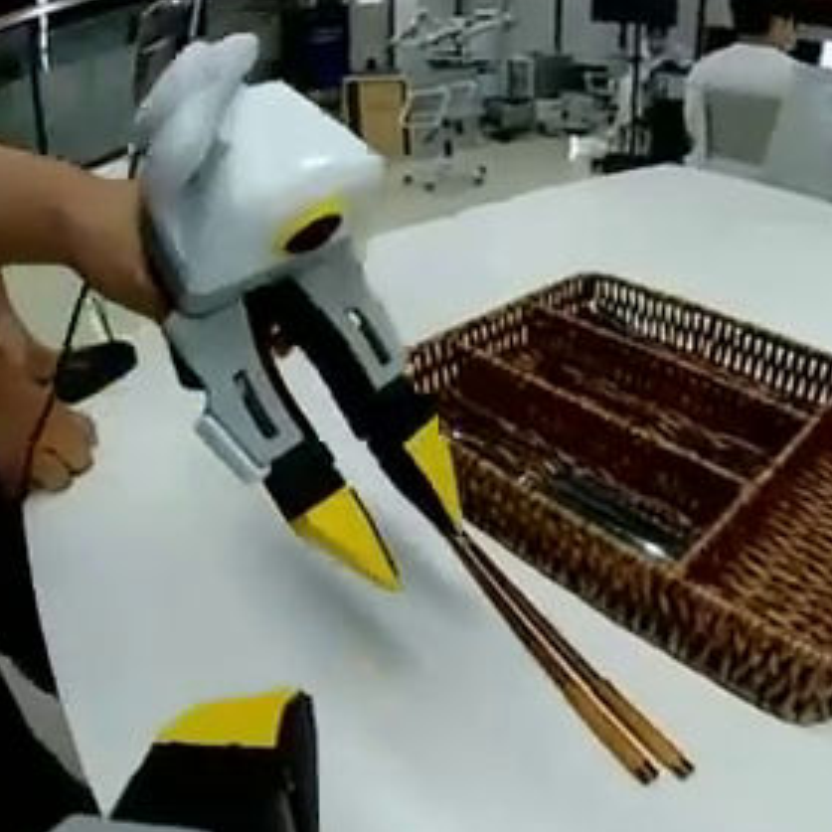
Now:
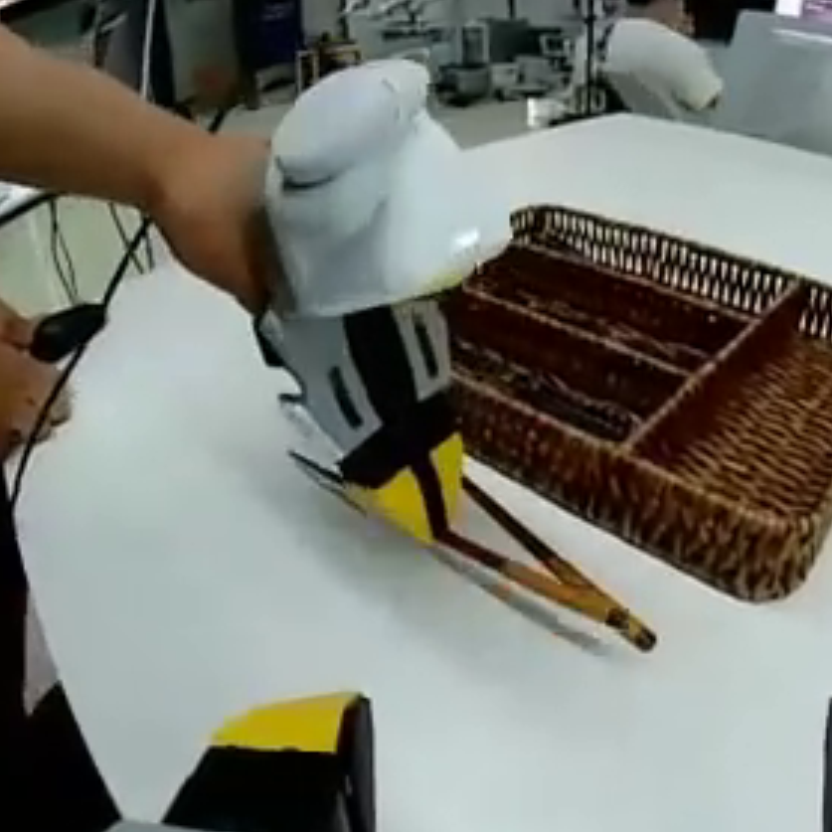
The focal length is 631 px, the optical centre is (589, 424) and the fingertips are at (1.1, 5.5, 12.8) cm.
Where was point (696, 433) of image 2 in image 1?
[747, 540]
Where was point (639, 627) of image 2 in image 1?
[679, 757]
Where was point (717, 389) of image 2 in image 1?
[771, 493]
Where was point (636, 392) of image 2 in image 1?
[687, 492]
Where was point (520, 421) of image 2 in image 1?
[567, 528]
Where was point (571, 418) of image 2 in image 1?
[619, 523]
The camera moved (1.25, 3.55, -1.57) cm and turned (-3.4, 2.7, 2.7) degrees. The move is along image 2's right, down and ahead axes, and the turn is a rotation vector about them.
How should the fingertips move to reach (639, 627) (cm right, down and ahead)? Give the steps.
Match in image 1: (679, 757)
Lens distortion: too large to triangulate
Depth ≈ 26.7 cm
Right of the camera ≈ 2.2 cm
Down from the camera ≈ 8.9 cm
Offset = (right, down, depth) - fingertips = (2.2, 8.9, 26.7) - (1.1, 5.5, 12.8) = (1.1, 3.4, 13.9) cm
If I closed now, would that point be between the fingertips? no
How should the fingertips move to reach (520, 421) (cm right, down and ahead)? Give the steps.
Match in image 1: (567, 528)
Lens distortion: small
With the camera's turn undone = (567, 528) rotated by (3.4, -2.7, -2.7) degrees = (541, 492)
Shift in y = 492 - 421 = 71 px
Pixels from centre = 492 - 424 = 68 px
Depth = (focal length · move down - pixels from centre · move ahead) / shift = (631 · 3.55 - 68 · (-1.57)) / 71 = (2240.05 - (-106.76)) / 71 = 2346.81 / 71 = 33.1 cm
Right of the camera = (x - centre x) · depth / focal length = (520 - 589) · 33.1 / 631 = -3.6 cm
Down from the camera = (y - centre y) · depth / focal length = (421 - 424) · 33.1 / 631 = -0.2 cm
Offset = (right, down, depth) - fingertips = (-3.6, -0.2, 33.1) - (1.1, 5.5, 12.8) = (-4.7, -5.7, 20.3) cm
If I closed now, would that point be between the fingertips? no
